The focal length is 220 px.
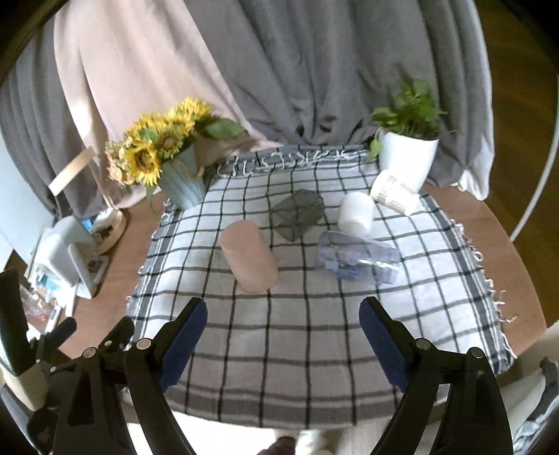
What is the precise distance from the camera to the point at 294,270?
36.4cm

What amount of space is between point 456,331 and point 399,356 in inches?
11.67

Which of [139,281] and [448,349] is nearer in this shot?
[448,349]

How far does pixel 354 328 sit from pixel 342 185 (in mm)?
341

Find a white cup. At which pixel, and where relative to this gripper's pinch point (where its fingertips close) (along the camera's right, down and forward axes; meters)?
(355,214), offset (0.124, -0.082, 0.223)

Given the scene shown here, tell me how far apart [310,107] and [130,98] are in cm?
49.6

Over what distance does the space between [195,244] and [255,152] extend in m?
0.321

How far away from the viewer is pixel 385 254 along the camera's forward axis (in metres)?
0.282

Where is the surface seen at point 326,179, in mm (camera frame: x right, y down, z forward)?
(112, -155, 525)

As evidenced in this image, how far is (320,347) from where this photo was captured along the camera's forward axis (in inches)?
10.67

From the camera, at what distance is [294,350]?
273mm

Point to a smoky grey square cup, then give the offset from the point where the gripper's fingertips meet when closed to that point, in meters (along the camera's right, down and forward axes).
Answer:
(297,214), offset (0.030, -0.092, 0.319)

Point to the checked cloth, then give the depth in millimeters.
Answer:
(314, 350), 269 millimeters

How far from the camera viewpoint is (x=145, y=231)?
52.3cm

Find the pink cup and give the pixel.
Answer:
(249,256)

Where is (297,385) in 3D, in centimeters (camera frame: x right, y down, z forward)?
(2.0, 19.2, 24.0)

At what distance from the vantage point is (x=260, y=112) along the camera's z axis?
528 millimetres

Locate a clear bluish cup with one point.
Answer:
(356,259)

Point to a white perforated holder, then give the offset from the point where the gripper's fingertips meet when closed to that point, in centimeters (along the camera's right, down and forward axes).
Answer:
(395, 193), offset (22.5, -13.2, 25.3)

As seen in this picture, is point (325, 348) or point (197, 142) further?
point (197, 142)

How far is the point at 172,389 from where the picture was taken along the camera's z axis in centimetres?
24.4

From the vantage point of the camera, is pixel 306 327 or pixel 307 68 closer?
pixel 306 327

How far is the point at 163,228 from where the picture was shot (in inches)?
19.87
